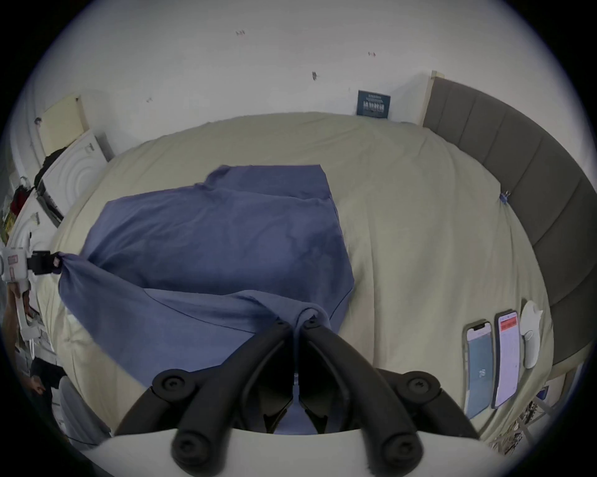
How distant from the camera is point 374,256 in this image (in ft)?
0.707

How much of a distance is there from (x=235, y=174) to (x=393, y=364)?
1.168ft

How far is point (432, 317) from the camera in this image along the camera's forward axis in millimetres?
162

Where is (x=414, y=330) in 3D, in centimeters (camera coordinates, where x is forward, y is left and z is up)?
(15.7, -13.4, -10.7)

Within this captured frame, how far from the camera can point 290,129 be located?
0.495m

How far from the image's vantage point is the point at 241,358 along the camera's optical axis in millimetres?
60

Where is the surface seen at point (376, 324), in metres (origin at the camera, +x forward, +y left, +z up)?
(0.167, -0.085, -0.095)

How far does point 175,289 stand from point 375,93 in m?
1.064

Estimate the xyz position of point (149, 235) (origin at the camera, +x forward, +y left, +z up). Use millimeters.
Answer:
(244, 268, 6)

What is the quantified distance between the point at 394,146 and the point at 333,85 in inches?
21.24

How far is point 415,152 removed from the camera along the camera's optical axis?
1.285 ft

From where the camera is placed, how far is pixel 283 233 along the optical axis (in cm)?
22.8

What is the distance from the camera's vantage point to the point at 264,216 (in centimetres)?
24.2

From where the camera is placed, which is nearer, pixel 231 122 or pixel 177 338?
pixel 177 338

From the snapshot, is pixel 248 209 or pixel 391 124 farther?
pixel 391 124

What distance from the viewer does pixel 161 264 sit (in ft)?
0.690

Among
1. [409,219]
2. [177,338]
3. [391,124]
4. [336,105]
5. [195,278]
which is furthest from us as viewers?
[336,105]

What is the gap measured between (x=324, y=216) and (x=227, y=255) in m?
0.139

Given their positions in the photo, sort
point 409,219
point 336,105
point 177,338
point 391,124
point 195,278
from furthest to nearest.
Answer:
point 336,105, point 391,124, point 409,219, point 195,278, point 177,338

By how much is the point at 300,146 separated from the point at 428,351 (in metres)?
0.471

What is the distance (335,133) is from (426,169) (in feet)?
0.910

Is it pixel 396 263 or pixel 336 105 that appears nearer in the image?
pixel 396 263

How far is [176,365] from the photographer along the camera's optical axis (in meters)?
0.135
